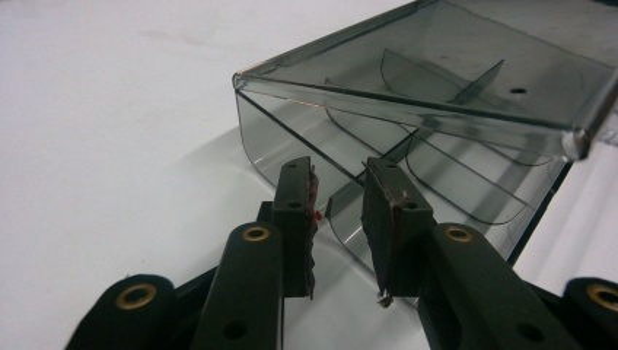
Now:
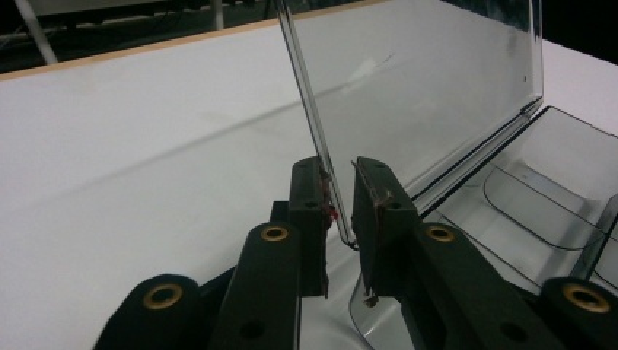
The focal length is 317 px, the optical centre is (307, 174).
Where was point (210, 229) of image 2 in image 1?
[142, 110]
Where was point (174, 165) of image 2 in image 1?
[114, 69]
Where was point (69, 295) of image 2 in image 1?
[21, 153]
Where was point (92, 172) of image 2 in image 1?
[39, 75]
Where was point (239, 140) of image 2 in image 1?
[174, 51]
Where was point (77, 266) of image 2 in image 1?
[27, 135]
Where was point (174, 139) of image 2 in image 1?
[115, 51]
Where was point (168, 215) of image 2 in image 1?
[106, 102]
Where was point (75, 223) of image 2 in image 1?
[24, 109]
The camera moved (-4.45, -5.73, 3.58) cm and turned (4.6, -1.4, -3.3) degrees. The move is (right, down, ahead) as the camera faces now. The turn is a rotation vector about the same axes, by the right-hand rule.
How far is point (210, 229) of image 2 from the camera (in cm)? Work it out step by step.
In image 1: (142, 110)
Lens distortion: small
Corrected for the turn = (142, 110) rotated by (-4.6, 1.4, 3.3) degrees = (157, 128)
Disparity in y = 128 - 229 = -101 px
Pixels from centre = 128 - 174 = -46 px
Depth = (focal length × move down - pixels from centre × move ahead) / disparity = (317 × (-5.73) - (-46) × 3.58) / (-101) = (-1816.41 - (-164.68)) / (-101) = -1651.73 / (-101) = 16.4 cm
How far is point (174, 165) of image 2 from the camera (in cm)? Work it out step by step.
In image 1: (114, 69)
Lens distortion: small
Corrected for the turn = (114, 69) rotated by (-4.6, 1.4, 3.3) degrees = (134, 88)
Disparity in y = 88 - 165 = -77 px
Pixels from centre = 88 - 174 = -86 px
Depth = (focal length × move down - pixels from centre × move ahead) / disparity = (317 × (-5.73) - (-86) × 3.58) / (-77) = (-1816.41 - (-307.88)) / (-77) = -1508.53 / (-77) = 19.6 cm
